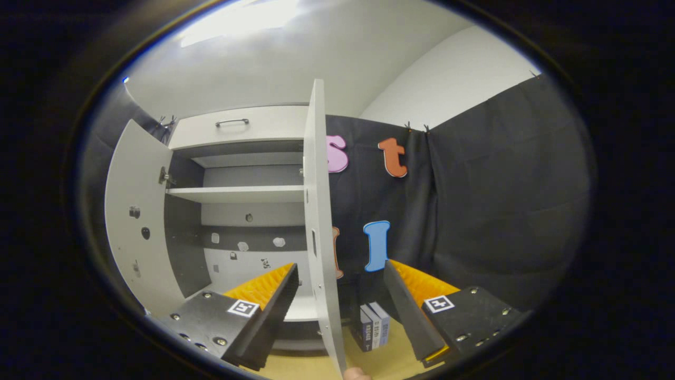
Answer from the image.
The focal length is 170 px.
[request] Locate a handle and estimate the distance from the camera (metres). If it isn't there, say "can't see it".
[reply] (232, 122), 0.429 meters
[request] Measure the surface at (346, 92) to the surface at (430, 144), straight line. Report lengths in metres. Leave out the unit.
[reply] 1.382
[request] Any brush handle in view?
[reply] No.
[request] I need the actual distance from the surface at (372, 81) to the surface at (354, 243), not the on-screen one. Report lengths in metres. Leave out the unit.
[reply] 1.897
